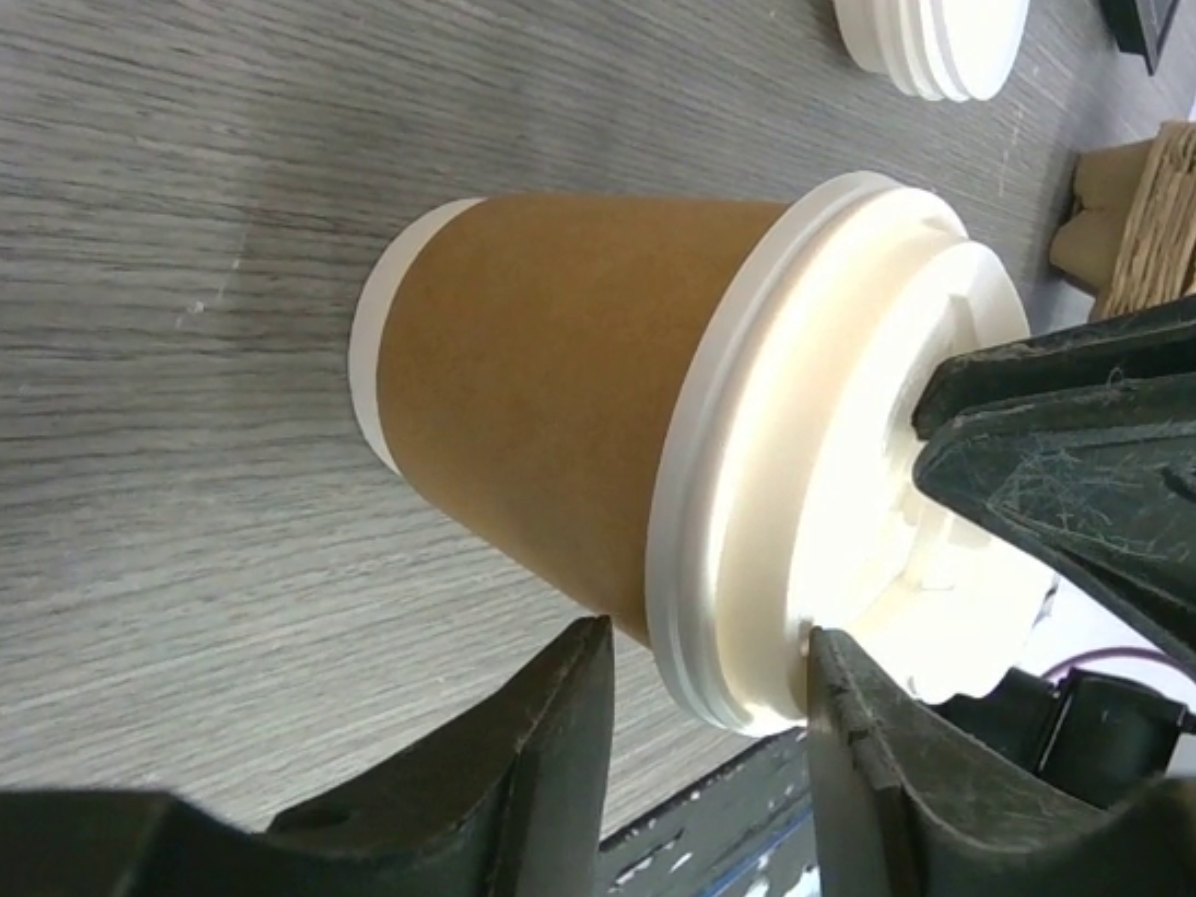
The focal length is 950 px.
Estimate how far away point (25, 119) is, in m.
0.121
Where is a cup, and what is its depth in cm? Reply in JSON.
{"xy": [643, 364], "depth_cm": 12.6}
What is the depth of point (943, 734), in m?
0.096
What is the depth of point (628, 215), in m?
0.150
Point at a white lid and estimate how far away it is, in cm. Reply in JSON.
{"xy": [925, 36], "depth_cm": 25.2}
